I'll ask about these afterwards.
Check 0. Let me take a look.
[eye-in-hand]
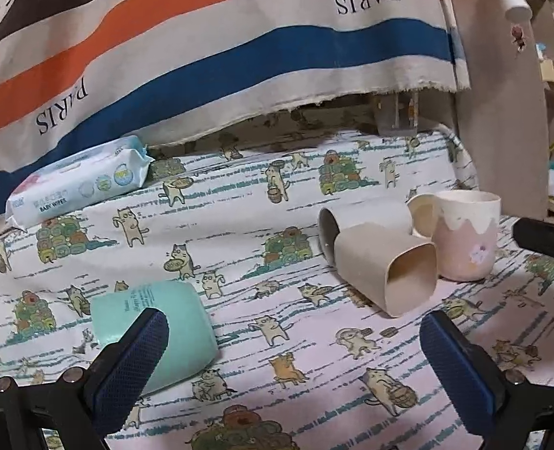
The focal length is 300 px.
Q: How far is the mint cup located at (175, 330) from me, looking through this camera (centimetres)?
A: 20.4 cm
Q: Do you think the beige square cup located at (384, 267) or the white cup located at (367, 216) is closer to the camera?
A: the beige square cup
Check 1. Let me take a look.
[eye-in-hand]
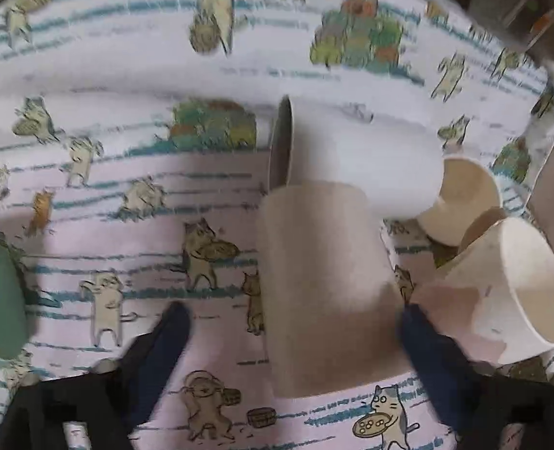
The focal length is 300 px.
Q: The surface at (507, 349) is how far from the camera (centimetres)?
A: 11.0 cm
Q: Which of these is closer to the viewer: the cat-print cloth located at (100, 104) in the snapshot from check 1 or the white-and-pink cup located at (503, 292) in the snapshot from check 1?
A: the white-and-pink cup
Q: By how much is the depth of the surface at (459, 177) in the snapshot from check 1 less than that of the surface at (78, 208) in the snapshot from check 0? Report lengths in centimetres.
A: 10.6 cm
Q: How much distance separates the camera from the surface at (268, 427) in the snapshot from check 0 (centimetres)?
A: 17.3 cm
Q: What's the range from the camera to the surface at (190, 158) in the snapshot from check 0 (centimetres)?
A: 44.7 cm
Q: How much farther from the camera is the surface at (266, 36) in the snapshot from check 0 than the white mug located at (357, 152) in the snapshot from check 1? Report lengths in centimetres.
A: 17.1 cm
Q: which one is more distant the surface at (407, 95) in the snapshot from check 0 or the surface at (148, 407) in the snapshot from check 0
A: the surface at (407, 95) in the snapshot from check 0
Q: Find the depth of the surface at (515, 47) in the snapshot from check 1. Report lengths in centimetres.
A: 17.5 cm
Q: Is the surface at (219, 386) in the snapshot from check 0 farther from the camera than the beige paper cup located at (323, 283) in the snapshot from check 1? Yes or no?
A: yes
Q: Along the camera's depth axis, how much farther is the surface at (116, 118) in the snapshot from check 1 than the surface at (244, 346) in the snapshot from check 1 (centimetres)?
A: 2.8 cm
